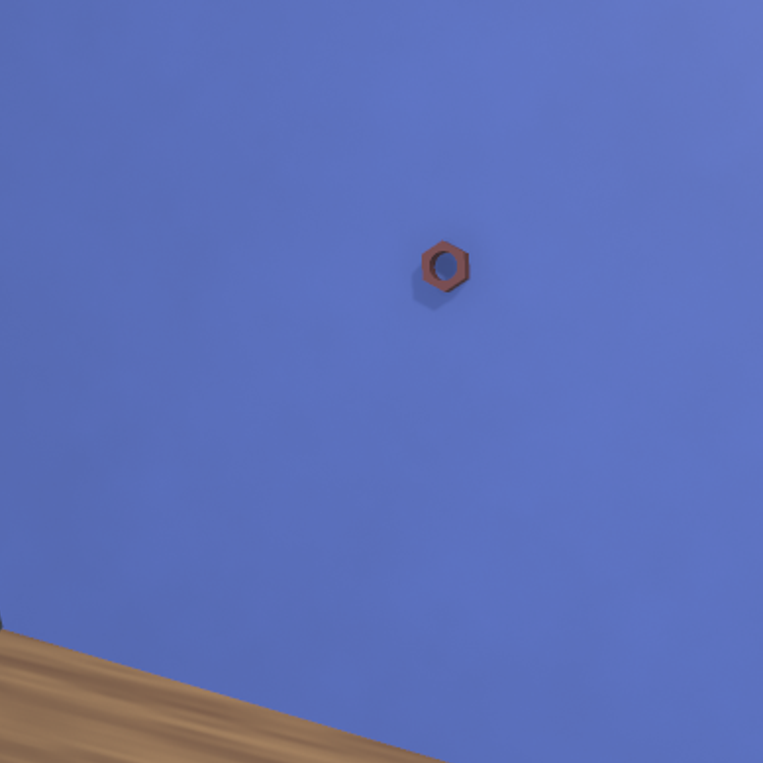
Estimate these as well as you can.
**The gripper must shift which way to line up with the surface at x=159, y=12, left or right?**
Left

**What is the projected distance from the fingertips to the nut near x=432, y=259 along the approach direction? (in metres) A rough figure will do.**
About 0.20 m

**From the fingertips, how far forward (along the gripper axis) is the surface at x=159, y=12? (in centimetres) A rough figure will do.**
About 25 cm

